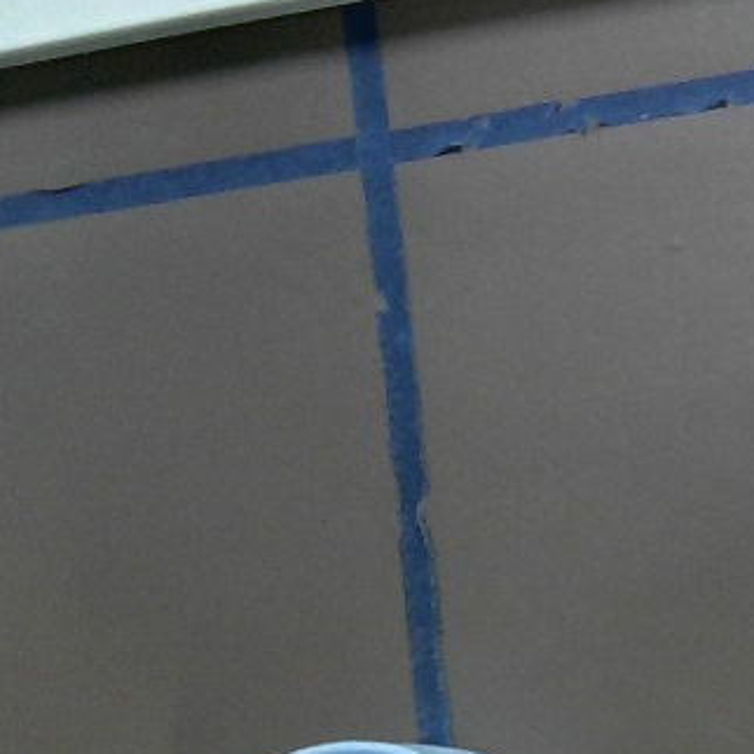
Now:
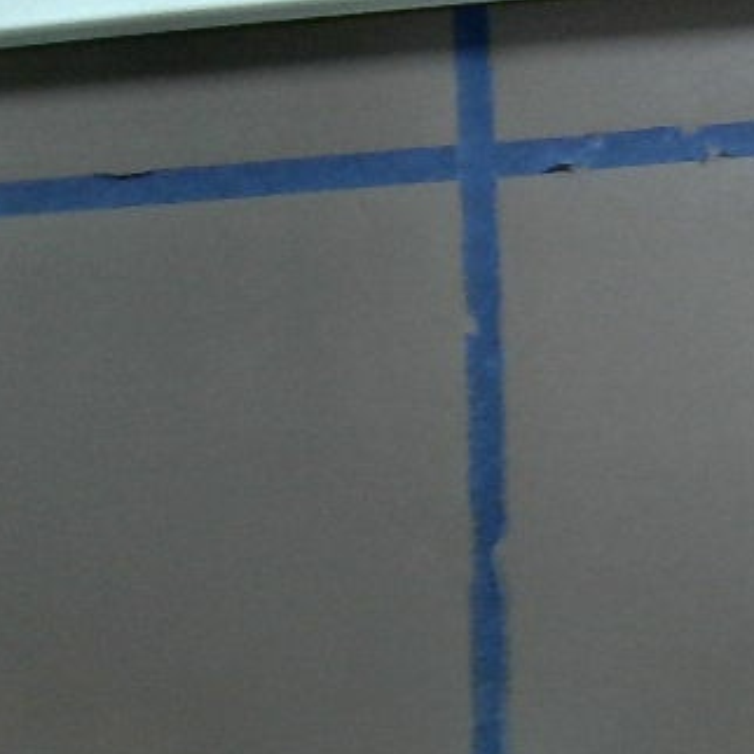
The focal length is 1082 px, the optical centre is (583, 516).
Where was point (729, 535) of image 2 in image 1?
[629, 478]
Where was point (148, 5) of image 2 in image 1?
[66, 31]
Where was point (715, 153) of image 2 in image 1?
[594, 124]
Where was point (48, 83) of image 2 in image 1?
out of view
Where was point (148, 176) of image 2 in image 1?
[80, 190]
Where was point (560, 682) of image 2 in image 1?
[484, 623]
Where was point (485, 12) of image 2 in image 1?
[373, 10]
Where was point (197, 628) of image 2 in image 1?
[157, 599]
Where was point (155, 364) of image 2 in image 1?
[100, 362]
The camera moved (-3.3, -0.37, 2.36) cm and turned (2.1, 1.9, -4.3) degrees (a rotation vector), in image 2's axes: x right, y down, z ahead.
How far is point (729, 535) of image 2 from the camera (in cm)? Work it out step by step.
Same point in image 1: (629, 478)
Lens distortion: small
Corrected for the turn = (629, 478) rotated by (-2.1, -1.9, 4.3) degrees = (594, 520)
Shift in x = 594 − 729 = -135 px
Pixels from centre = 594 − 583 = 11 px
Depth = (focal length × move right − pixels from centre × move ahead) / shift = (1082 × (-3.3) − 11 × 2.36) / (-135) = (-3570.6 − 25.96) / (-135) = -3596.56 / (-135) = 26.6 cm
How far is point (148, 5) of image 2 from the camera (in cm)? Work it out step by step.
Same point in image 1: (66, 31)
Lens distortion: small
Corrected for the turn = (66, 31) rotated by (-2.1, -1.9, 4.3) degrees = (67, 32)
Shift in x = 67 − 148 = -81 px
Pixels from centre = 67 − 583 = -516 px
Depth = (focal length × move right − pixels from centre × move ahead) / shift = (1082 × (-3.3) − (-516) × 2.36) / (-81) = (-3570.6 − (-1217.76)) / (-81) = -2352.84 / (-81) = 29.0 cm
